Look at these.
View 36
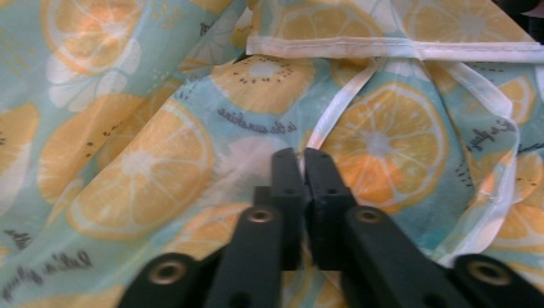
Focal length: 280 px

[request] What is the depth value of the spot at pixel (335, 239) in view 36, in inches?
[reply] 3 in
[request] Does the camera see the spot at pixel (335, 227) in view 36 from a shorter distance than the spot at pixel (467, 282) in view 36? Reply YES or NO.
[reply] NO
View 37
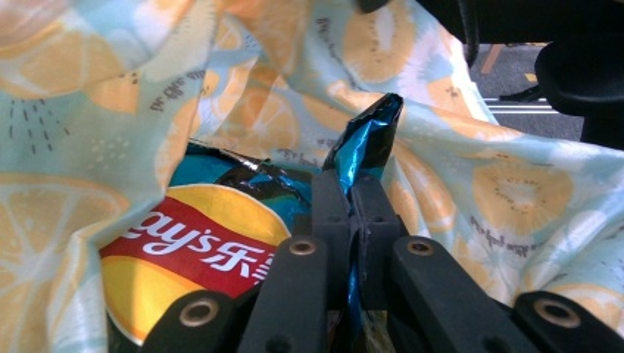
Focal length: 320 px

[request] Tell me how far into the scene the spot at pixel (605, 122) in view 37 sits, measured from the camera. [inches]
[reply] 11 in
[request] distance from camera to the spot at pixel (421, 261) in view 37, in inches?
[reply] 3 in
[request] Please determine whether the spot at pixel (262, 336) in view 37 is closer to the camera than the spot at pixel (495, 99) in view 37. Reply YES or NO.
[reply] YES
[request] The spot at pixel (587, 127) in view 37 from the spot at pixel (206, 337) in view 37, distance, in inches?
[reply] 15 in
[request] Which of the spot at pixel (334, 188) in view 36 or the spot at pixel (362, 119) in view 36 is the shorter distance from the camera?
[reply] the spot at pixel (334, 188) in view 36
